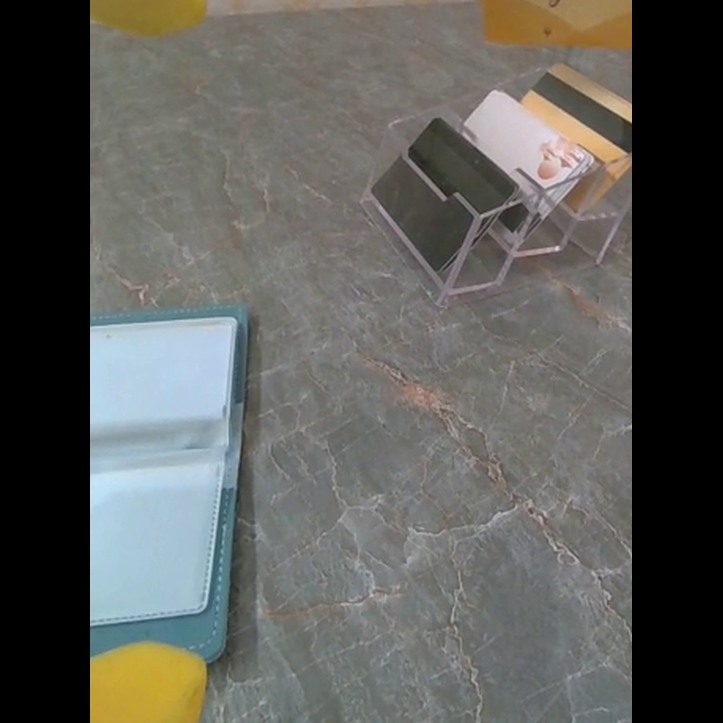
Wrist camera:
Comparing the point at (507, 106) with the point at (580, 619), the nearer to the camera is the point at (580, 619).
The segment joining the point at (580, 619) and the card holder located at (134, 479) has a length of 15.3 cm.
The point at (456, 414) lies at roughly 24.5 cm from the camera.
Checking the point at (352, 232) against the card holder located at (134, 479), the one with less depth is the card holder located at (134, 479).
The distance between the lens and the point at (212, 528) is 20.4 cm.
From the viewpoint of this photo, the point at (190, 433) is 23.3 cm away.
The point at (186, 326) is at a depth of 27.0 cm.
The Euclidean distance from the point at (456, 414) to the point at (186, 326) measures 12.1 cm.
